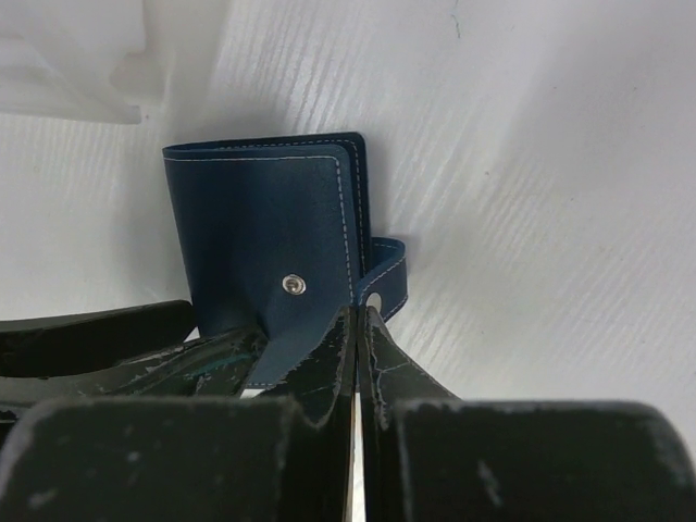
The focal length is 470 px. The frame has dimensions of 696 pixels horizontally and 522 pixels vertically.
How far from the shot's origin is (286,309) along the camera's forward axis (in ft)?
0.60

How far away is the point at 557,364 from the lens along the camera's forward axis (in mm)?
193

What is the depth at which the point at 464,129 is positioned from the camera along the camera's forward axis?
0.559 feet

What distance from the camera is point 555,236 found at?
0.580 ft

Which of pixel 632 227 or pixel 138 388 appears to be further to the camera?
pixel 632 227

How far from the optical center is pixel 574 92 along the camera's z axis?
0.16 metres

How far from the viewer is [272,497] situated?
32mm

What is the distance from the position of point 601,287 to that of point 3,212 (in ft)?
0.85

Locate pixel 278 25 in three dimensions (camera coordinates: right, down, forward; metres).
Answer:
(-0.025, -0.085, 0.170)

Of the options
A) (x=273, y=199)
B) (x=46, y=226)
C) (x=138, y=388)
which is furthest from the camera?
(x=46, y=226)

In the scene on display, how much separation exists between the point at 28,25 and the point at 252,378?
16.6 centimetres

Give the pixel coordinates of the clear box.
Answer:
(66,65)

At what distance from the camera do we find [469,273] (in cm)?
18.7

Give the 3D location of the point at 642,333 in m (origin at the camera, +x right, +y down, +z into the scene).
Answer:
(0.117, 0.029, 0.183)

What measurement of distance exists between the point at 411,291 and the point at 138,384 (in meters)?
0.11

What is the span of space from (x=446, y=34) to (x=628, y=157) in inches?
3.06

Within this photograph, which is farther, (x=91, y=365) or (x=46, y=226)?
(x=46, y=226)

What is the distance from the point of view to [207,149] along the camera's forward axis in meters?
0.18
